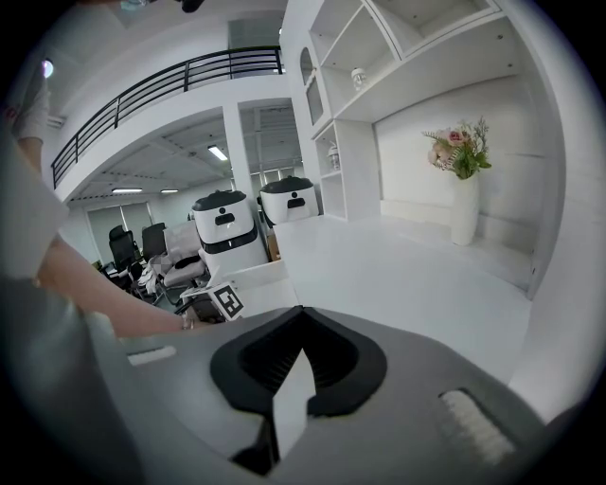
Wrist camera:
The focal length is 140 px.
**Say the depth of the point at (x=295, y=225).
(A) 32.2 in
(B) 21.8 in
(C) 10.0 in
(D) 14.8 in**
A

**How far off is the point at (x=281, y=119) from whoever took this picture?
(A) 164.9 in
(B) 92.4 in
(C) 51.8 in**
B

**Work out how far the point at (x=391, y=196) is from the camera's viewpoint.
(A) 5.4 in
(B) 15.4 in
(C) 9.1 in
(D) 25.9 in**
D

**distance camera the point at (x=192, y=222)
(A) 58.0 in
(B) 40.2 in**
A

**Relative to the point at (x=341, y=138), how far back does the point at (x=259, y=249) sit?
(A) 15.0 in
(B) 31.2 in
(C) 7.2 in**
B

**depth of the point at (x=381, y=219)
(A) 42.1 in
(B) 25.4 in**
B

